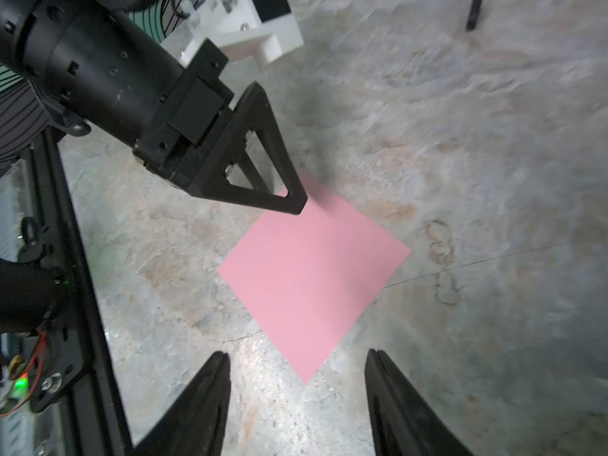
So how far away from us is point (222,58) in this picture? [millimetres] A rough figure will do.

138

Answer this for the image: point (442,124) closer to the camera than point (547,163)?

no

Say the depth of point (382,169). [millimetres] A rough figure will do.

219

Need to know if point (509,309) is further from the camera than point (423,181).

no

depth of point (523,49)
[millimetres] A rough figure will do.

222

